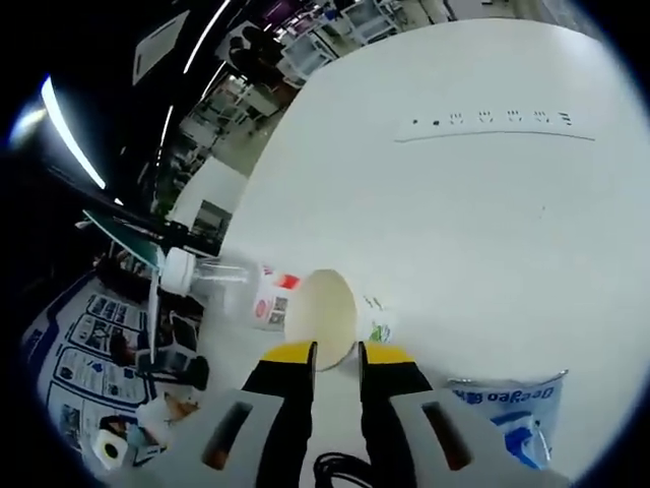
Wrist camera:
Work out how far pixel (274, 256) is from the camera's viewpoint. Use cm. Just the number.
34.4
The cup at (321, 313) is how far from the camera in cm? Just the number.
14.9
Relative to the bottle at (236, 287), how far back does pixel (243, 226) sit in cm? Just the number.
33.0
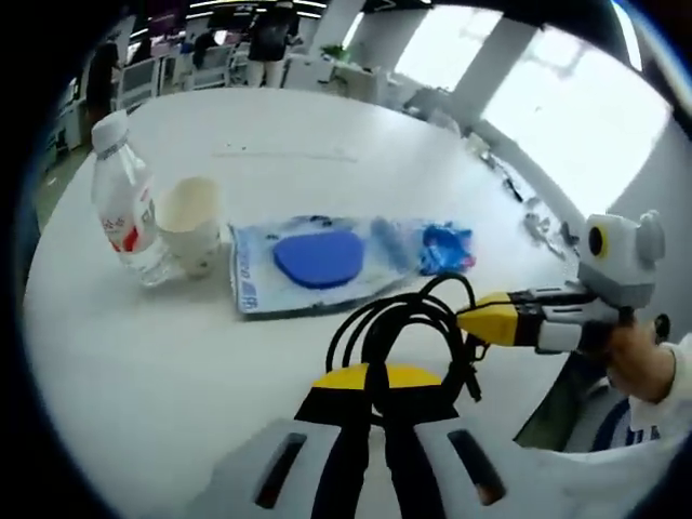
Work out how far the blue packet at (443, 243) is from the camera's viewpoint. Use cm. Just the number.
36.0
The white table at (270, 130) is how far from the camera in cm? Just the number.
42.2
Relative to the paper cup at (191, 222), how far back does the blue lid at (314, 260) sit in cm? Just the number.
10.5
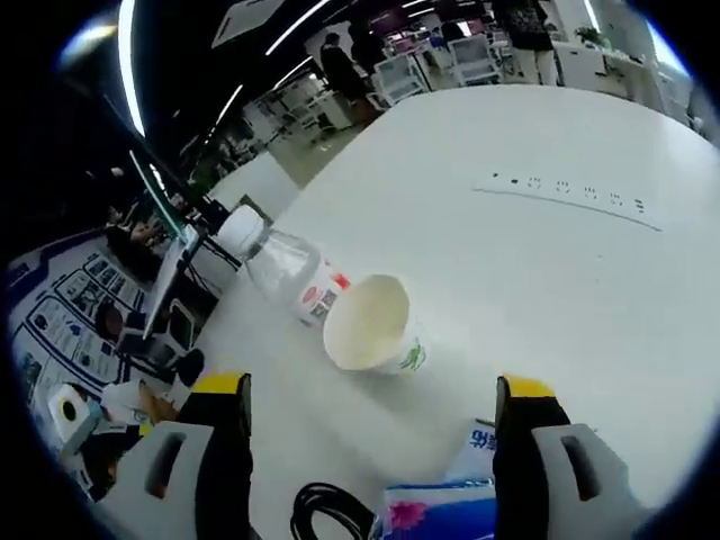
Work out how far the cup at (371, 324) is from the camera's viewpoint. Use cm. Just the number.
16.4
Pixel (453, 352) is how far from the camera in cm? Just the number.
19.7
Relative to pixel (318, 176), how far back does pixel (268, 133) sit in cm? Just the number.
347.6
